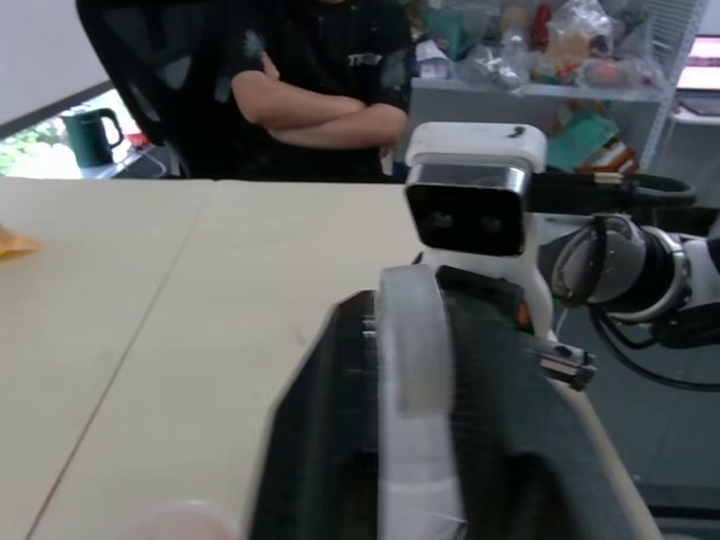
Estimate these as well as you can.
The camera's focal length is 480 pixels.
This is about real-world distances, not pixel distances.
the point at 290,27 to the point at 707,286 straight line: 89.3 cm.
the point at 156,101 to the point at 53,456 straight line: 92.9 cm.
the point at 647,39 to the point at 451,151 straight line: 156.3 cm.
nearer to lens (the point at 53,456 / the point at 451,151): The point at 451,151.
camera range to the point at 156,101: 105.0 cm.
